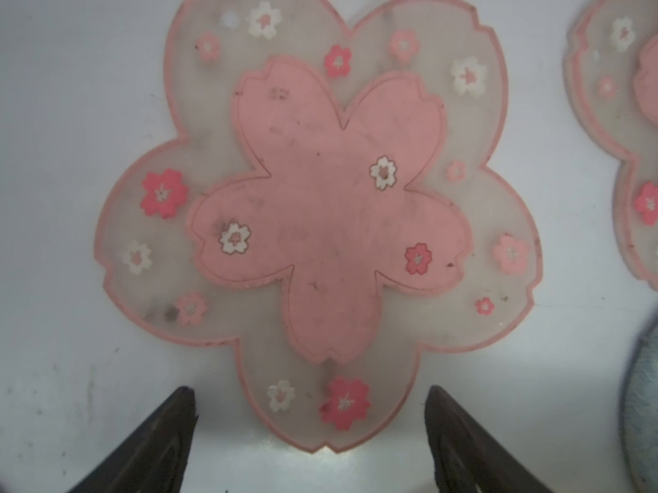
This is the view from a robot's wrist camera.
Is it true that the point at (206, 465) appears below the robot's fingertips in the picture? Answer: Yes.
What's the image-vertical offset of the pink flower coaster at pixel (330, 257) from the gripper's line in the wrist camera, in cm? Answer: According to the wrist camera, the pink flower coaster at pixel (330, 257) sits relative to the claw's center line at 4 centimetres up.
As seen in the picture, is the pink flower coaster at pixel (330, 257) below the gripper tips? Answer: No.
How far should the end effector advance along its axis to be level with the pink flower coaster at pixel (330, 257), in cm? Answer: The forward offset of the pink flower coaster at pixel (330, 257) from the gripper's fingertips along the tool axis is 3 centimetres.
